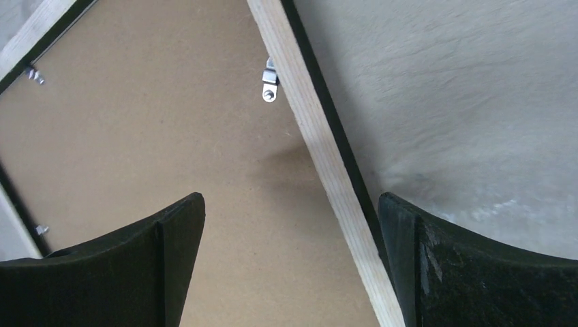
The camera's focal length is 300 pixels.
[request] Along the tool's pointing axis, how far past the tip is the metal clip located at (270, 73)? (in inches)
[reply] About 2.3 inches
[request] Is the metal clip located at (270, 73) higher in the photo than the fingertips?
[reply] Yes
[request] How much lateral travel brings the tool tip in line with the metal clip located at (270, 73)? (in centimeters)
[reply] 1.1 centimeters to the left
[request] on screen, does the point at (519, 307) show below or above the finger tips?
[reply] Below
